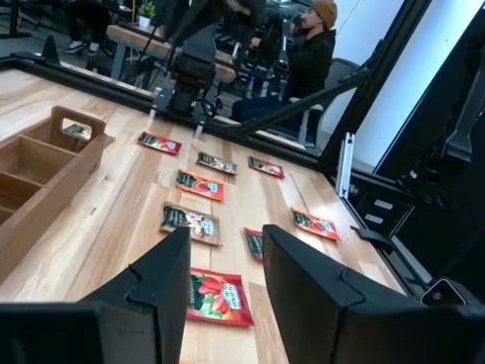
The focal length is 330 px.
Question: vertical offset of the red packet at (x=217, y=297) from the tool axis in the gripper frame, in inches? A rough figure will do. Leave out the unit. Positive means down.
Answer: 6

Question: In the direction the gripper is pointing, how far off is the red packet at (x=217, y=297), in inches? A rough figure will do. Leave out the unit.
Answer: 6

